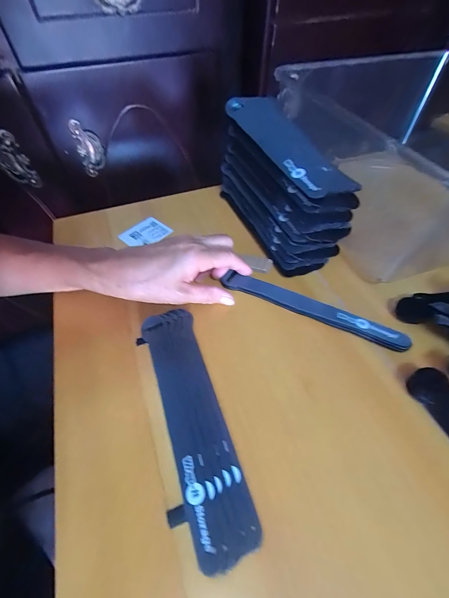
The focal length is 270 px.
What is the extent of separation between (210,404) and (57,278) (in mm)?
185

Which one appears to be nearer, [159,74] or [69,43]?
[69,43]

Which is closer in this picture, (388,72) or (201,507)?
(201,507)

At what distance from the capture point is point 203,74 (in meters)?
0.422

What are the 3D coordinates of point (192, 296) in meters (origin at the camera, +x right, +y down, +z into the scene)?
(-0.032, -0.003, 0.269)

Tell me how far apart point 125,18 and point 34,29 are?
11.2 centimetres

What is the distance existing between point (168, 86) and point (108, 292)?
1.310 feet

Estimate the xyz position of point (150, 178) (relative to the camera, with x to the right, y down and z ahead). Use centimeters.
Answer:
(-14.4, -23.6, 53.5)

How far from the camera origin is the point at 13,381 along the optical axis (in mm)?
344

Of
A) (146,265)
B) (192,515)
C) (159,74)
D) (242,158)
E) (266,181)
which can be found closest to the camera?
(192,515)

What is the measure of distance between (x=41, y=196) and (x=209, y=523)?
56.5 centimetres

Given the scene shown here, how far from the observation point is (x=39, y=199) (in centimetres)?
50.0

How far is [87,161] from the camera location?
475 millimetres

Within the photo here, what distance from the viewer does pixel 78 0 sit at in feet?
1.098

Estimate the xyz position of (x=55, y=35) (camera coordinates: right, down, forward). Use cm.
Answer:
(-21.5, -33.5, 34.7)

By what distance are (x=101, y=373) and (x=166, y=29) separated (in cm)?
46.5

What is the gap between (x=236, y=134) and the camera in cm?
34.9

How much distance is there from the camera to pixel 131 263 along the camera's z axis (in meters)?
0.243

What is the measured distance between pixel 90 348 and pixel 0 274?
0.384ft

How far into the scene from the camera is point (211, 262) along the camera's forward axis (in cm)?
26.5

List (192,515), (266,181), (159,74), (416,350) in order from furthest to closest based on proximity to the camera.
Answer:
1. (159,74)
2. (266,181)
3. (416,350)
4. (192,515)

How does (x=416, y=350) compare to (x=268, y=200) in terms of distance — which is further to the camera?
(x=268, y=200)

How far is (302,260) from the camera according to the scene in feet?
1.011
